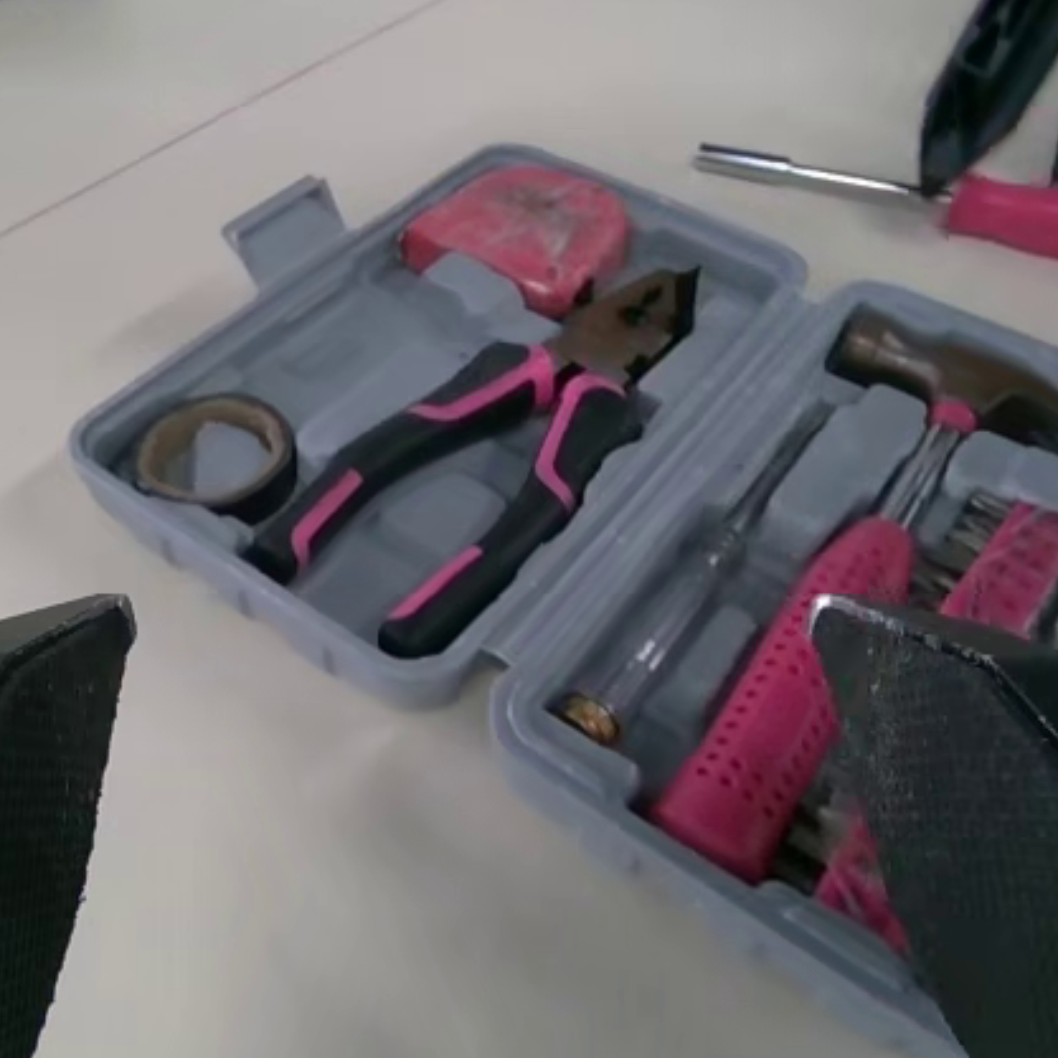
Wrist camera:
check: width of the tape roll < 0.9 in? No
Which is at a greater distance from the camera, the grey plastic tool case or the hammer located at [726, 805]? Use a full sentence. Seen from the camera, of the grey plastic tool case and the hammer located at [726, 805] the further one is the grey plastic tool case.
